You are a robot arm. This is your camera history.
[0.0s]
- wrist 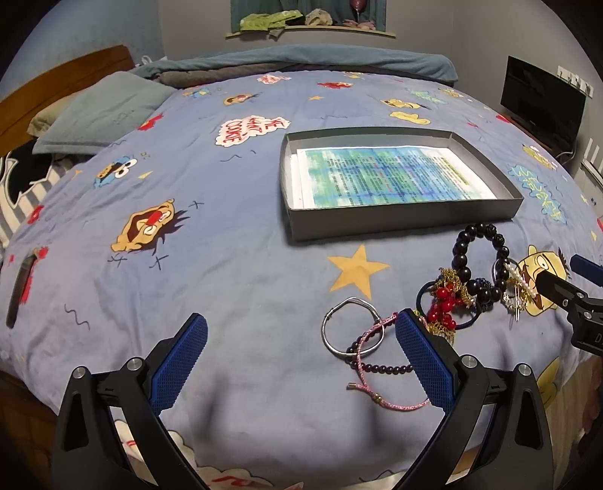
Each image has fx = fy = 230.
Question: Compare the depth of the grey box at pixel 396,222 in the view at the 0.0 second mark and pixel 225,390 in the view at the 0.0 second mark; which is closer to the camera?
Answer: pixel 225,390 in the view at the 0.0 second mark

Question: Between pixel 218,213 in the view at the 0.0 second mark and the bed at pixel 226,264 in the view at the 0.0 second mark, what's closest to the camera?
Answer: bed at pixel 226,264 in the view at the 0.0 second mark

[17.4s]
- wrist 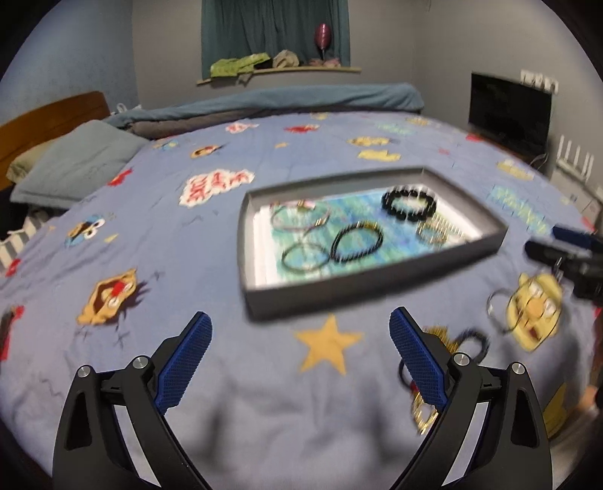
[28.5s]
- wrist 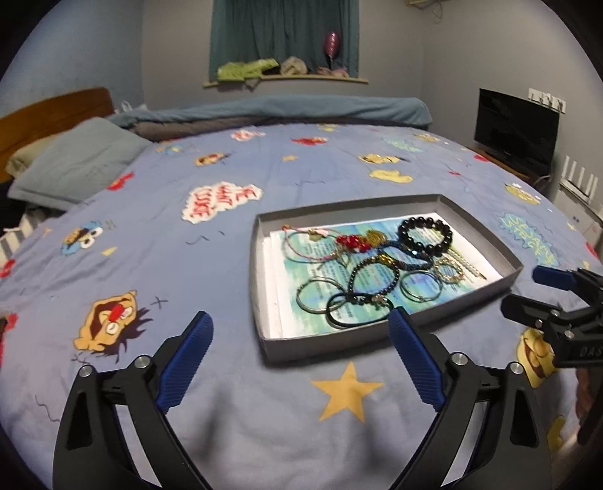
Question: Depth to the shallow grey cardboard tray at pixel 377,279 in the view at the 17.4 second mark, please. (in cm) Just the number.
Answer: 17.9

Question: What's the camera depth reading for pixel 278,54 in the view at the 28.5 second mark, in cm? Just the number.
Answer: 193.1

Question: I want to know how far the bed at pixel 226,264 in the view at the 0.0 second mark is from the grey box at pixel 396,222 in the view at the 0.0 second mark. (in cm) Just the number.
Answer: 15.9

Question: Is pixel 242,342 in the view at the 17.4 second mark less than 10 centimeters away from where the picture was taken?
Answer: No.

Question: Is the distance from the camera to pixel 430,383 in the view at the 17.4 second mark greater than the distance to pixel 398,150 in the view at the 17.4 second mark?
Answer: No.

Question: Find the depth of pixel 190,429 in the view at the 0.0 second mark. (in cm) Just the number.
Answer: 11.8

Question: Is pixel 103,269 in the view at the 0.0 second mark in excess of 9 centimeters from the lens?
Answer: Yes.

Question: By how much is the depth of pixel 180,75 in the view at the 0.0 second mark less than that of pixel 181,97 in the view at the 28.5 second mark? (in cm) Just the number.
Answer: 83.9

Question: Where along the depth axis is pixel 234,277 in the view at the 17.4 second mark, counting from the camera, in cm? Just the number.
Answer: 22.6

